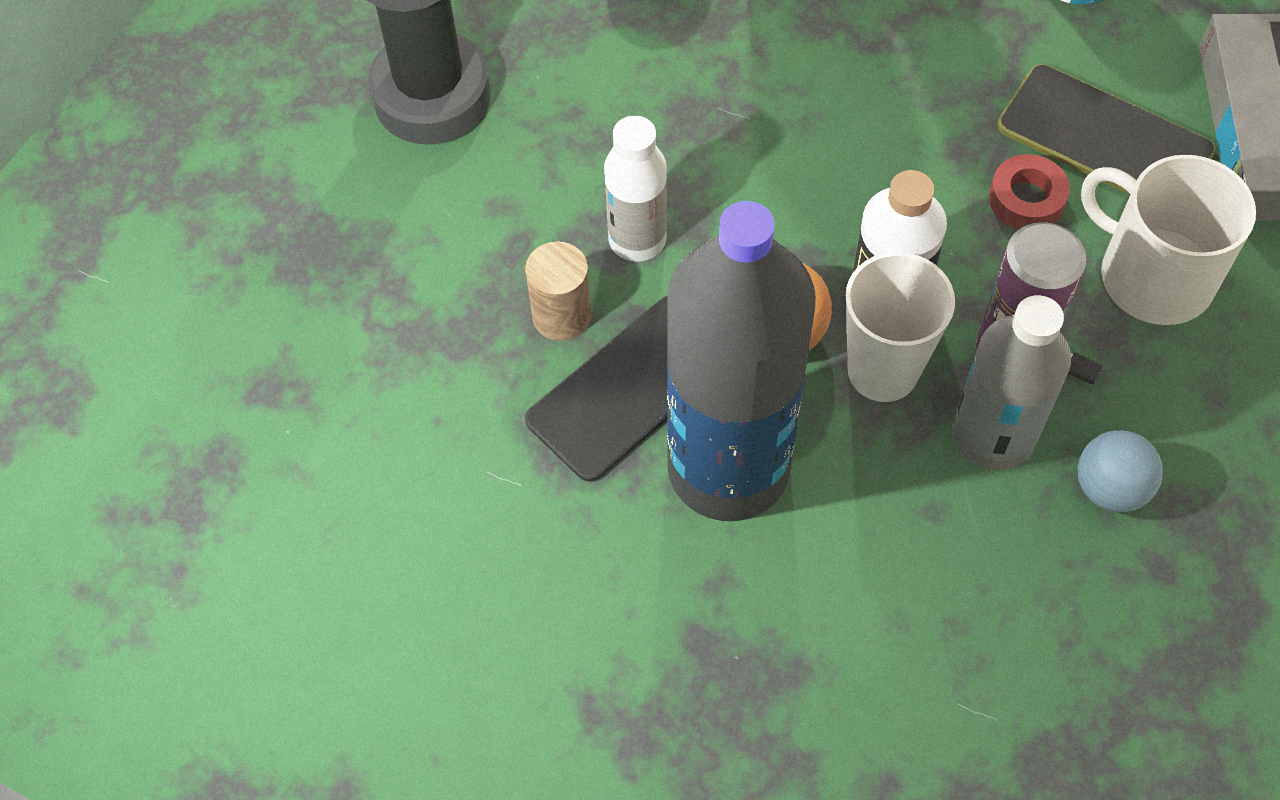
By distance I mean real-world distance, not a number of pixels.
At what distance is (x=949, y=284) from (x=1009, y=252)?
0.05m

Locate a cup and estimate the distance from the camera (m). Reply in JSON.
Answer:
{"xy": [894, 313], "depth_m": 1.208}

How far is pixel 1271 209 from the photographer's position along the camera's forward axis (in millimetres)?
1271

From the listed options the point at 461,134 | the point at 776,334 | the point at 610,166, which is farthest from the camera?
the point at 461,134

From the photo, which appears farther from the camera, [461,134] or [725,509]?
[461,134]

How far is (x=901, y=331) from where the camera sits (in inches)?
48.08

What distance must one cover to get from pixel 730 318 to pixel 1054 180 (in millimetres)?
440

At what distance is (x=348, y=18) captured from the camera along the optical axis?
139.1 cm

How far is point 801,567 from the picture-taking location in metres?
1.16

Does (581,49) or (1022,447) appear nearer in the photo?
(1022,447)

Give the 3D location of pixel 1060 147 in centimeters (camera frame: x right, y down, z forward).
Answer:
(33.0, -19.8, 131.0)

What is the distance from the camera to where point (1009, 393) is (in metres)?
1.09

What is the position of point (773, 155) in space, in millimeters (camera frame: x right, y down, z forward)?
(106, -193, 1321)

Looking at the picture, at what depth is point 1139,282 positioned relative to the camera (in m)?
1.21

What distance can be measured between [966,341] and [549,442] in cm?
31.9

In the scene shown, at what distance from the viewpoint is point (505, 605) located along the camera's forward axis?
1.15 m

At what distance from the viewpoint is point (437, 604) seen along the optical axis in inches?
45.30

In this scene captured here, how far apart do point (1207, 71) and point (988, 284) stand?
0.27 m

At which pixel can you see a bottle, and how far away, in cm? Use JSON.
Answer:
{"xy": [736, 366], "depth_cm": 97.5}
